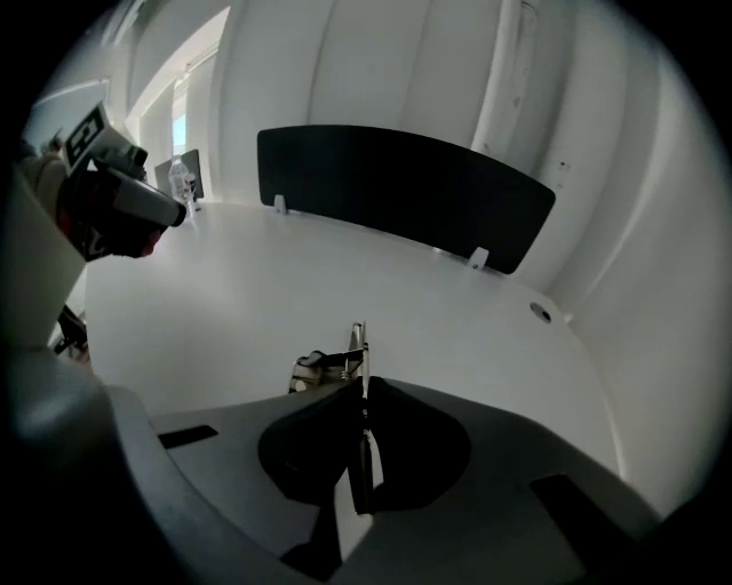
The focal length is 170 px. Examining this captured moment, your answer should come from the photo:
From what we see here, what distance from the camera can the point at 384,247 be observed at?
41.2cm

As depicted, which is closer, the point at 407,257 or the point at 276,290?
the point at 276,290

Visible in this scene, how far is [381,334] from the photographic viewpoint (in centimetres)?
22.8

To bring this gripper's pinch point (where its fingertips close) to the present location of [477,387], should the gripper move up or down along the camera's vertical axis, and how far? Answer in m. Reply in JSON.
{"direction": "down", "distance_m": 0.069}

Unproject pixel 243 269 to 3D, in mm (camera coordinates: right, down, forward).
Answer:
(-236, -45, 283)

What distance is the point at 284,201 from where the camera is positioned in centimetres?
47.3

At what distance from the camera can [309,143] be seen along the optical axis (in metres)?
0.35

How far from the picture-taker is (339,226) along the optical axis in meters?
0.47

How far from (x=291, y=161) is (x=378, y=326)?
19.58 inches

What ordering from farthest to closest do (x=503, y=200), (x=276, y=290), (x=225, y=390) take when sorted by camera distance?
(x=503, y=200)
(x=276, y=290)
(x=225, y=390)

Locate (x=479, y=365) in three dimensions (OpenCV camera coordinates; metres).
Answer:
(0.157, 0.102, 0.209)

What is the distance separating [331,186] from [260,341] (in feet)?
1.33

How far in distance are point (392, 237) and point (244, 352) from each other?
421 millimetres

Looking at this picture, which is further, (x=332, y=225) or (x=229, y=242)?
(x=332, y=225)

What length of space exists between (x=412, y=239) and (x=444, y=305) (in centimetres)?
21.6

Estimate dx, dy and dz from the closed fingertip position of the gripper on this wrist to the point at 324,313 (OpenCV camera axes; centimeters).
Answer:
(-5.5, -2.4, 13.1)

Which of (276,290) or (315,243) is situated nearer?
(276,290)

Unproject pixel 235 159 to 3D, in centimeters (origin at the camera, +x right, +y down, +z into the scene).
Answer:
(-54.5, -54.8, 49.6)

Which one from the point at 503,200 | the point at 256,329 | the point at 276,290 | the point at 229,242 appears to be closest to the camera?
the point at 256,329

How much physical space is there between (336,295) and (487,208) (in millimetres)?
379

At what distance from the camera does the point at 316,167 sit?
38.7 centimetres

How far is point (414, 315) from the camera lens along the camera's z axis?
0.26m

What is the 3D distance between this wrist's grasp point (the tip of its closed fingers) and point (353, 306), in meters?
0.15

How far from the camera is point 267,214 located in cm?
49.2

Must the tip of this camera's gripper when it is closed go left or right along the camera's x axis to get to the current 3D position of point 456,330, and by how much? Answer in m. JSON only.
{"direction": "right", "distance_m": 0.146}

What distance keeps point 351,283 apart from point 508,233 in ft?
1.27

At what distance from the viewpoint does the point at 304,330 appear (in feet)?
0.70
